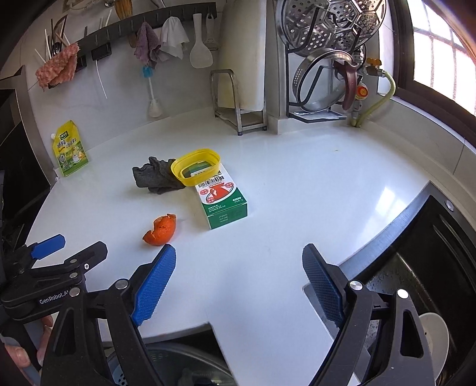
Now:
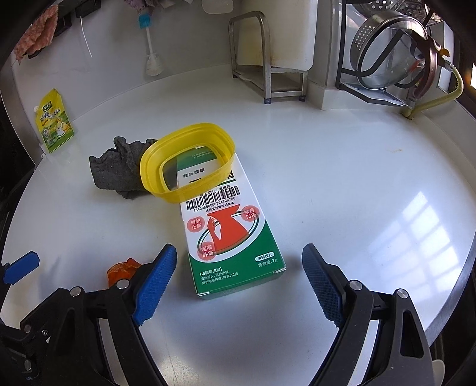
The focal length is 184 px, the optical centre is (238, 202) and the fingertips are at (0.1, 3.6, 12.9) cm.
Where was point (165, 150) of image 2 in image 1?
[183, 164]
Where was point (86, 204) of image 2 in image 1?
[123, 201]
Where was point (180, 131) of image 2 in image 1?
[190, 153]
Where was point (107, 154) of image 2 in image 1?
[145, 166]
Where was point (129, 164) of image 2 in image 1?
[161, 171]
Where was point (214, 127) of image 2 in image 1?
[208, 150]
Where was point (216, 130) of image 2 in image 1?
[209, 152]
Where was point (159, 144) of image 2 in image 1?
[178, 160]
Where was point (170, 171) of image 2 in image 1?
[187, 173]
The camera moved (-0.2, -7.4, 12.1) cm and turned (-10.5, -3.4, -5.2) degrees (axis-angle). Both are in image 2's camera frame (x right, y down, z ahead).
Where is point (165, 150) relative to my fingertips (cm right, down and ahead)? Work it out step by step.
Match in image 1: (183, 164)
Lens distortion: small
Without the rotation = (183, 164) rotated by (10.5, 3.4, 5.2) degrees = (197, 123)
Parallax in x = 197 - 165 = 32 px
Pixels from centre = 197 - 238 = -41 px
Depth = (focal length * move right - pixels from centre * move ahead) / parallax = (184 * (-0.2) - (-41) * 12.1) / 32 = (-36.8 - (-496.1)) / 32 = 459.3 / 32 = 14.4 cm
Right of the camera ~ -6.2 cm
Down from the camera ~ -4.4 cm
From the fingertips = (right, down, depth) - fingertips = (-6.2, -4.4, 14.4) - (0.1, 3.6, 12.9) = (-6.3, -8.0, 1.5) cm
Between the fingers? no
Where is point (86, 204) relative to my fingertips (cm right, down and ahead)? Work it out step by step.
Match in image 1: (123, 201)
Lens distortion: too large to triangulate
Depth ~ 16.7 cm
Right of the camera ~ -18.7 cm
Down from the camera ~ 0.2 cm
From the fingertips = (right, down, depth) - fingertips = (-18.7, 0.2, 16.7) - (0.1, 3.6, 12.9) = (-18.8, -3.4, 3.8) cm
Between the fingers? no
